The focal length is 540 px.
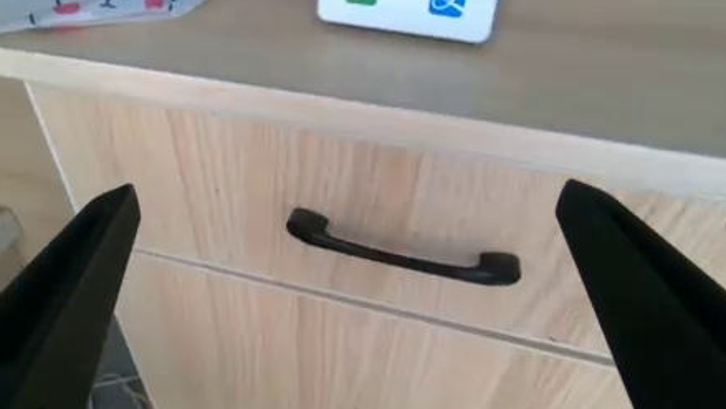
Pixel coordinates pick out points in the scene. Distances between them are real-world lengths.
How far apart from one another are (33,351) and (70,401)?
0.044ft

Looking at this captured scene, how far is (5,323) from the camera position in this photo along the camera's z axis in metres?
0.074

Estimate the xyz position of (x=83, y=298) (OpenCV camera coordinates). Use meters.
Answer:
(-0.046, 0.016, 0.085)

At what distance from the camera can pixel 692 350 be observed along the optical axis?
0.273ft

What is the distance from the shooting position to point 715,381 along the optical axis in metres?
0.078

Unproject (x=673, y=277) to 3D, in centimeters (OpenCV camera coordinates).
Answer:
(5.2, 1.2, 9.4)

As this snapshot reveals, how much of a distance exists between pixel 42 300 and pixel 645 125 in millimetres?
187

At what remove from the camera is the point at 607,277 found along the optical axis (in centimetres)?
10.5

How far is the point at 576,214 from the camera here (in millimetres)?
119

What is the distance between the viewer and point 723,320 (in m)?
0.086

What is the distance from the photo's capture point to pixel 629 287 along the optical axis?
0.325 ft

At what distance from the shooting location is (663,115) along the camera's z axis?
19.6cm

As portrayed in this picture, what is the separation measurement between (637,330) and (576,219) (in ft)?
0.098
